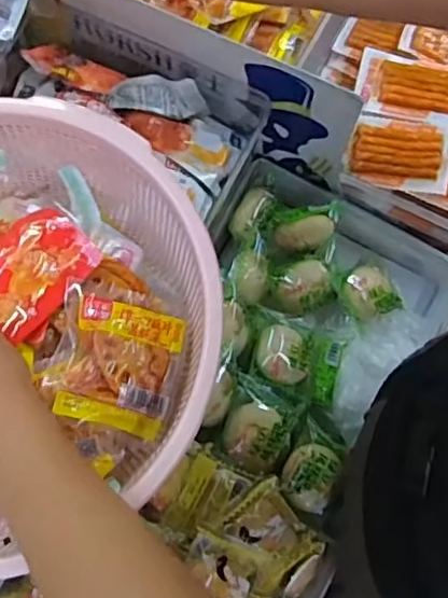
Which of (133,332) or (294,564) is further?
(294,564)

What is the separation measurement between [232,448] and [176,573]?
27.1 centimetres

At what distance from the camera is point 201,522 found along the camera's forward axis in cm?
51.5

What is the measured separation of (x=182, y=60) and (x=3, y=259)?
263mm

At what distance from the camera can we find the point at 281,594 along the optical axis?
54.7 cm

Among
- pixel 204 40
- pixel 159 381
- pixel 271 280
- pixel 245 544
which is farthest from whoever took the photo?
pixel 271 280

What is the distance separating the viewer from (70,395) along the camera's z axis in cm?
41.8

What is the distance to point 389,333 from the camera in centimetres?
67.5

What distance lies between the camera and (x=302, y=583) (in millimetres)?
552

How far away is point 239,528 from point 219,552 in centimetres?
2.7

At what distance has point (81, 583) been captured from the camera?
0.284 m

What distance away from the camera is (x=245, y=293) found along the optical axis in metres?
0.646

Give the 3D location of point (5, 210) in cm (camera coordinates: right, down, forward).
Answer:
(-17.2, -6.9, 49.9)

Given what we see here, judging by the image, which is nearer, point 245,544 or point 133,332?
point 133,332

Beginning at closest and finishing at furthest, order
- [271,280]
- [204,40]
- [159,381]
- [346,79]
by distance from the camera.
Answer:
[159,381], [204,40], [271,280], [346,79]

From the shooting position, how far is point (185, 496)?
0.528m

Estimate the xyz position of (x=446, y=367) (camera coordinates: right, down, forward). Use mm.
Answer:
(157, 49, 457)

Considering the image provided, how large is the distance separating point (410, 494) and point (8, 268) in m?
0.319

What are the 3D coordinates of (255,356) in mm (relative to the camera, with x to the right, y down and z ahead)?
(31, 56, 623)

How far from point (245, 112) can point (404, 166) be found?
6.84 inches

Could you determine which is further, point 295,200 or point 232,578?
point 295,200

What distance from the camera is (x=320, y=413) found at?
0.629 meters

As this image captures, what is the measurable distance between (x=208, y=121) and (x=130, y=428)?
1.075 ft
